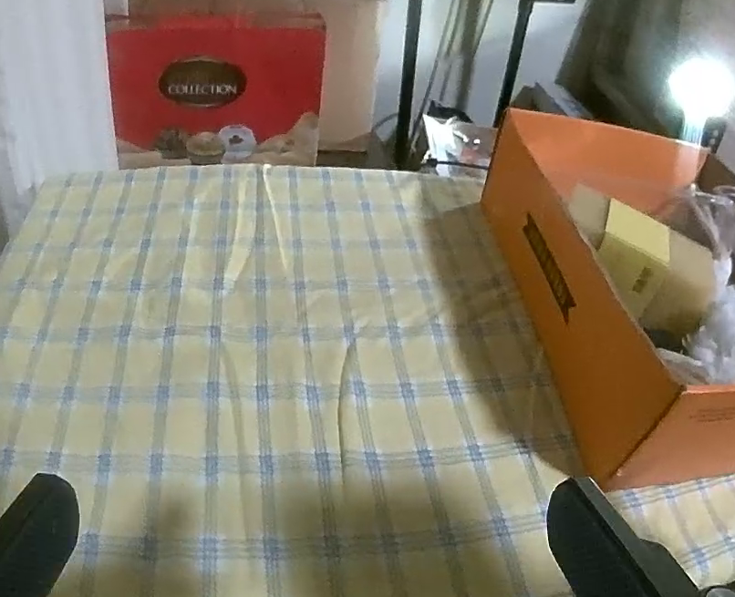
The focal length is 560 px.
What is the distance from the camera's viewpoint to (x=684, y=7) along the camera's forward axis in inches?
34.32

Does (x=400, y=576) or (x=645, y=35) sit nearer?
(x=400, y=576)

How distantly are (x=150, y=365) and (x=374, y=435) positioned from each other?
0.447 feet

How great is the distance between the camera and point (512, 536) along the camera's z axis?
0.26 metres

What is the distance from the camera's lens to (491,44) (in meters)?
1.14

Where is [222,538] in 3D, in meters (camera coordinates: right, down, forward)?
(-0.067, 0.113, 0.243)

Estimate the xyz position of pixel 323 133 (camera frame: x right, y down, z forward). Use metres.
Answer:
(-0.066, -0.260, 0.862)

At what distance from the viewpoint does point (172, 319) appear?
343 millimetres

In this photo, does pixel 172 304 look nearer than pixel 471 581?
No

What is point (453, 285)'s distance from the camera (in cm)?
40.5

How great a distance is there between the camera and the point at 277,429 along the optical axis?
0.963 feet

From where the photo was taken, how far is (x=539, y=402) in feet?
1.10

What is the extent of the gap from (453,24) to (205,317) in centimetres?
102.8

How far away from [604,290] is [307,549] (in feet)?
0.66

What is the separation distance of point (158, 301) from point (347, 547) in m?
0.20

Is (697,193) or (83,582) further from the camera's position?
(697,193)

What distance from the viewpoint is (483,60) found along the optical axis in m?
1.17

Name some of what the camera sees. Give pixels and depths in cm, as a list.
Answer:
- yellow-and-blue checked cloth [225,354]: 32.8 cm
